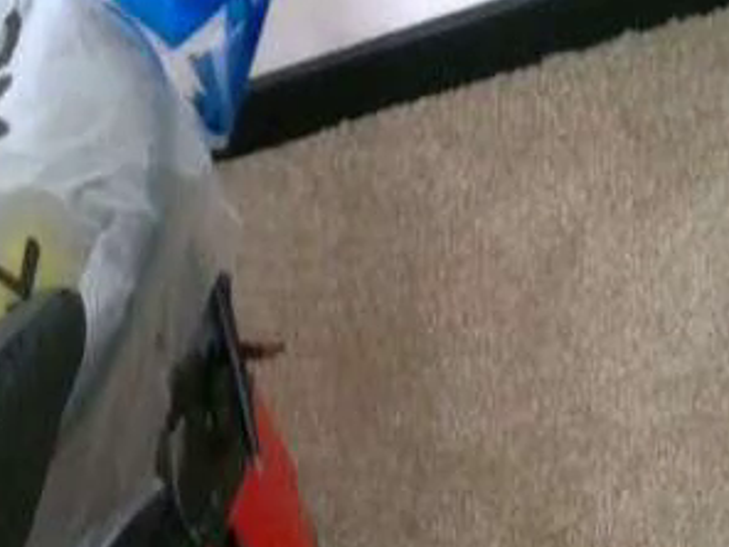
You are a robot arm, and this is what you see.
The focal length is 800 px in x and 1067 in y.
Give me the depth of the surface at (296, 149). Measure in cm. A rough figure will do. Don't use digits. Sixty-five centimetres
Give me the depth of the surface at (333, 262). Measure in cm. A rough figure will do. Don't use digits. Fifty-nine centimetres
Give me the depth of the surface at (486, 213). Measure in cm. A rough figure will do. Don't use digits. Fifty-six centimetres
